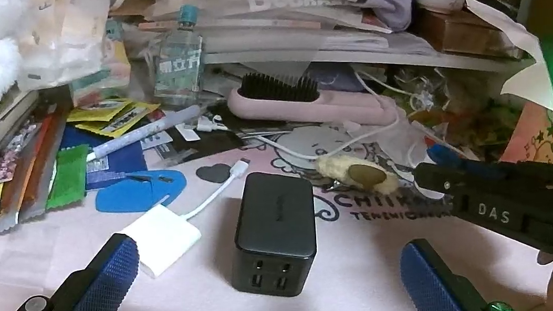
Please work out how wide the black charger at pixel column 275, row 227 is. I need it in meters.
Something like 0.041 m.
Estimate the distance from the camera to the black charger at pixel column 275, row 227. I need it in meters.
Maybe 0.166 m.
